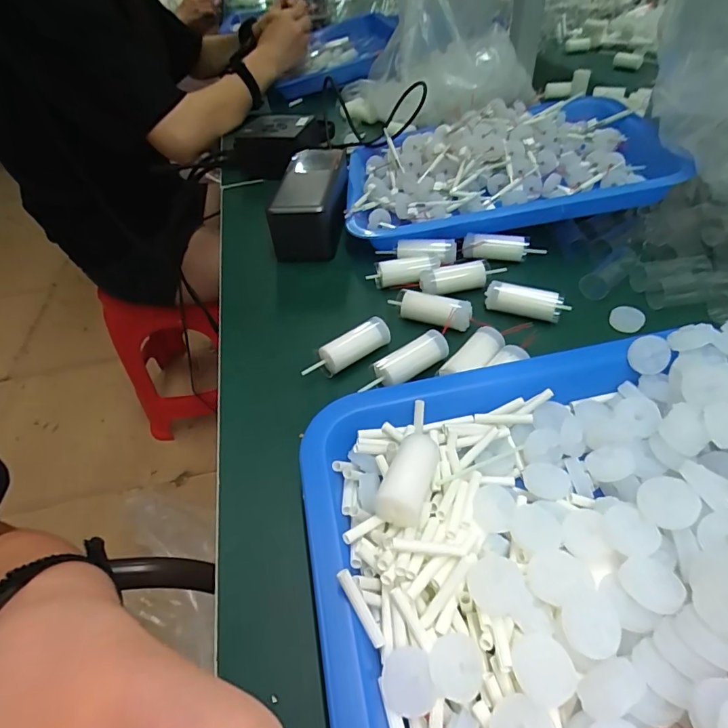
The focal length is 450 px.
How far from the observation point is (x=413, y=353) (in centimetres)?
29.4

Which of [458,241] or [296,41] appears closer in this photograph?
[458,241]

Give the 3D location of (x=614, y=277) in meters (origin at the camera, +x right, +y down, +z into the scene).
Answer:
(0.188, -0.065, 0.340)

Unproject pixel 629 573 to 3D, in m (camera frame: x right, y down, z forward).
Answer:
(0.101, 0.080, 0.172)

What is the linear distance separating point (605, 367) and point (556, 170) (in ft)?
0.811

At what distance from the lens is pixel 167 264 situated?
2.709 feet

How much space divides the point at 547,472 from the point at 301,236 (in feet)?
0.921

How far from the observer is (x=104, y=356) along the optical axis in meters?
1.430

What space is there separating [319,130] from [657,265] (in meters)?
0.427

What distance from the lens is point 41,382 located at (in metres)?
1.432

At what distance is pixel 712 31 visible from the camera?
1.088 feet

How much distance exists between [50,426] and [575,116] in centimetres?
145.3

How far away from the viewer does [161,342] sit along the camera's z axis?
1.334 metres

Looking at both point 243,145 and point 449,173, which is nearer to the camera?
point 449,173

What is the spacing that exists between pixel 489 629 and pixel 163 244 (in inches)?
31.29

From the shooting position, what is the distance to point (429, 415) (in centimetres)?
24.8

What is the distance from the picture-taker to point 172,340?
52.43 inches

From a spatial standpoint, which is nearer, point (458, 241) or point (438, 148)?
point (458, 241)

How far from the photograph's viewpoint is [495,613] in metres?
0.168

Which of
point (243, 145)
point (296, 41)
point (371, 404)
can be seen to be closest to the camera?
point (371, 404)

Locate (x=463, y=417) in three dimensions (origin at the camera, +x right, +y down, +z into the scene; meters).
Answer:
(0.055, 0.030, 0.251)

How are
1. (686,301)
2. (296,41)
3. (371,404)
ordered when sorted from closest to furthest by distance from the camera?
(371,404), (686,301), (296,41)

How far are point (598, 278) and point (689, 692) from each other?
265 millimetres
